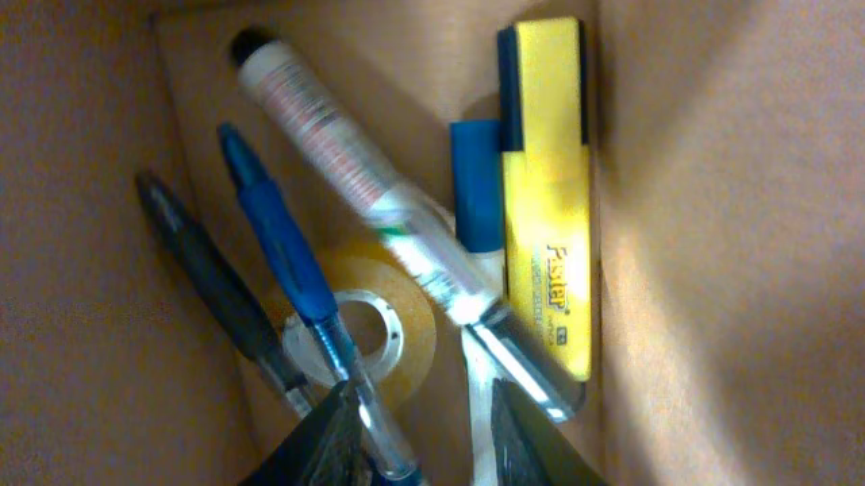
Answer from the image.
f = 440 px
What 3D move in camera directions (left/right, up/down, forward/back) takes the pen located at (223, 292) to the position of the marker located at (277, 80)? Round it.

2 centimeters right; 6 centimeters up; 0 centimeters back.

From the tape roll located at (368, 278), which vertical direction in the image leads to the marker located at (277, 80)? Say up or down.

Up.

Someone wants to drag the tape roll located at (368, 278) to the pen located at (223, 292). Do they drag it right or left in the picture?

Left.

